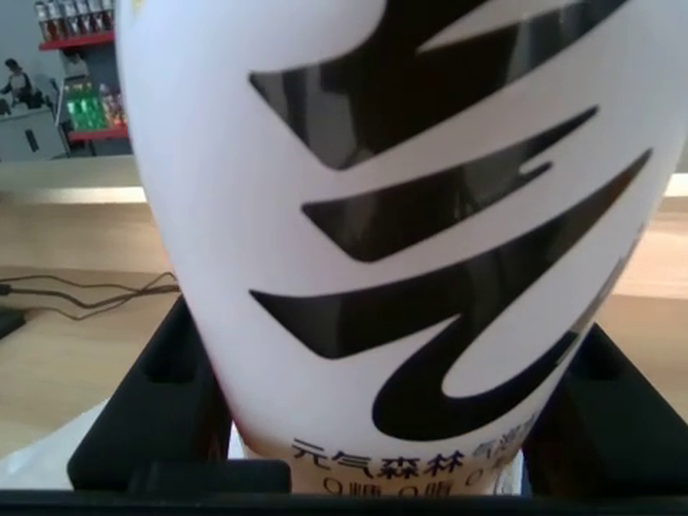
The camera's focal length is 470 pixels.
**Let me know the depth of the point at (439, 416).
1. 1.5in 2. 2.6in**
2

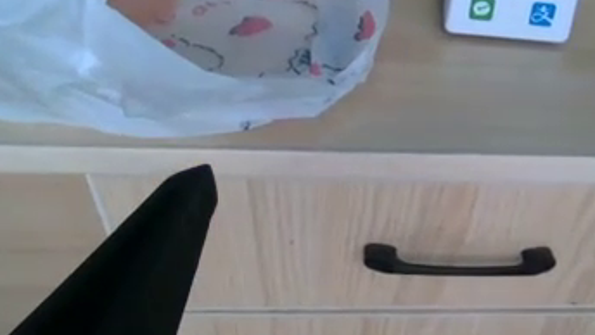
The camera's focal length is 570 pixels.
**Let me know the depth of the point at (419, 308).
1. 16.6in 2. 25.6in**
1

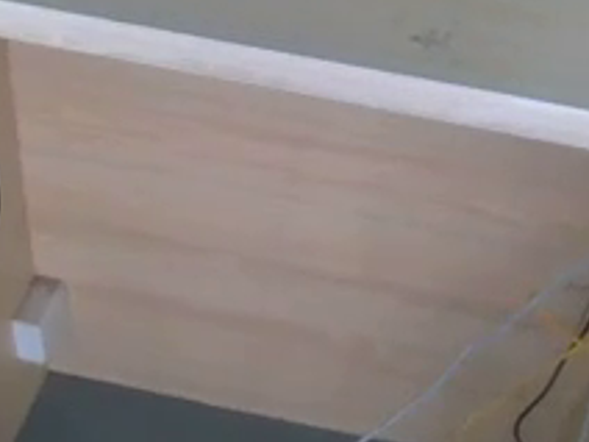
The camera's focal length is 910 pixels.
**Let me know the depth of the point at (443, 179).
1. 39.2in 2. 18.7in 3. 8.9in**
1

